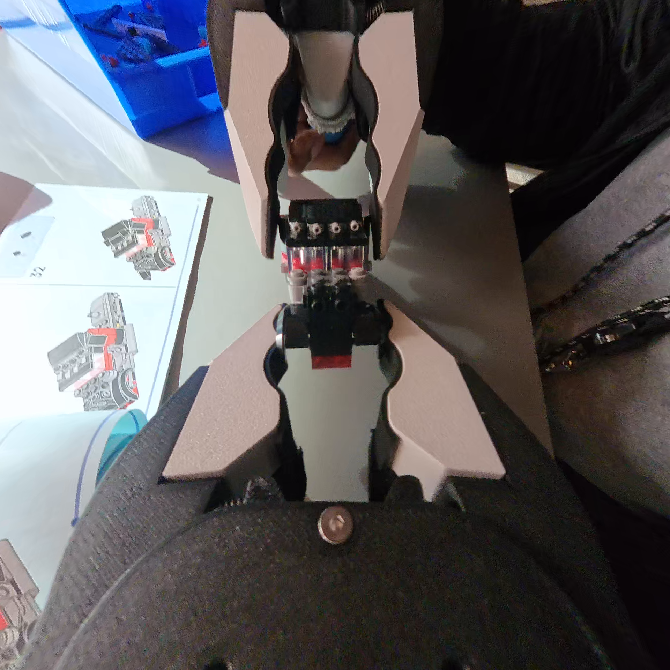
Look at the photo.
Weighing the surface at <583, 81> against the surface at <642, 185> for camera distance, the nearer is the surface at <642, 185>.
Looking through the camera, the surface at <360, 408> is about 17 centimeters away.
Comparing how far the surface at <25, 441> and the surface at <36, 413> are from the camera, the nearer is the surface at <25, 441>.
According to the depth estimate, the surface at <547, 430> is 17 centimeters from the camera.
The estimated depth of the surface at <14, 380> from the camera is 15 centimeters.
